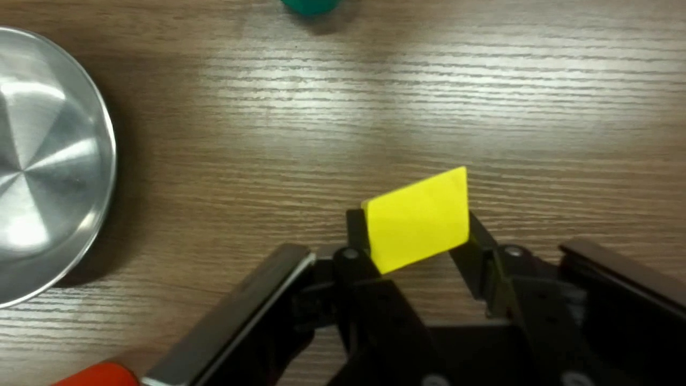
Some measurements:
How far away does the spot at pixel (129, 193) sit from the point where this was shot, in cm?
The depth is 21.1 cm.
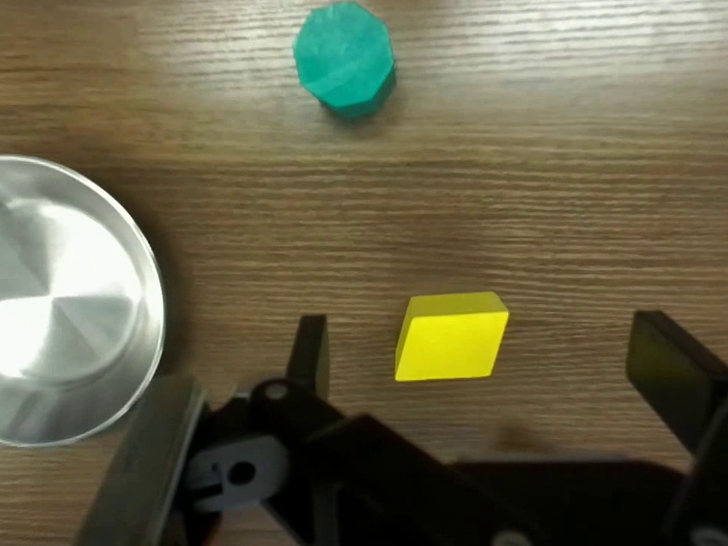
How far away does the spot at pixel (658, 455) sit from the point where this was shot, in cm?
The depth is 27.6 cm.
